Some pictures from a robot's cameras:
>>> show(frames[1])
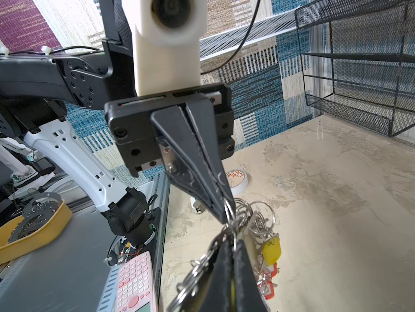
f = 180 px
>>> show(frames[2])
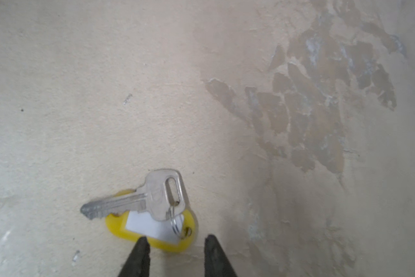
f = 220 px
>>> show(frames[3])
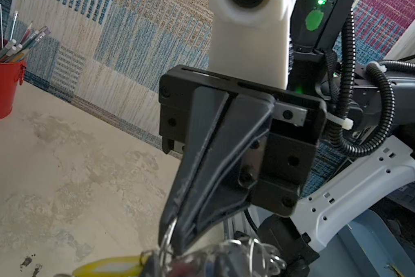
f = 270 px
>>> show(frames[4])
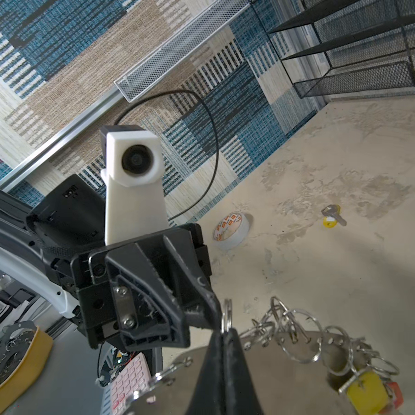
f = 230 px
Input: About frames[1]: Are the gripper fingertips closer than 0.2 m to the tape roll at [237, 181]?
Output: no
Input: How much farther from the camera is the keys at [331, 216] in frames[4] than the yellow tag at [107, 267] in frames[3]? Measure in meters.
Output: 0.289 m
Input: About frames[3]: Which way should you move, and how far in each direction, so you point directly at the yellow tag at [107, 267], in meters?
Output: 0.032 m left; 0.018 m down
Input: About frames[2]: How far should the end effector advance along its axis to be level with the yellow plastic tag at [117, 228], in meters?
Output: around 0.017 m
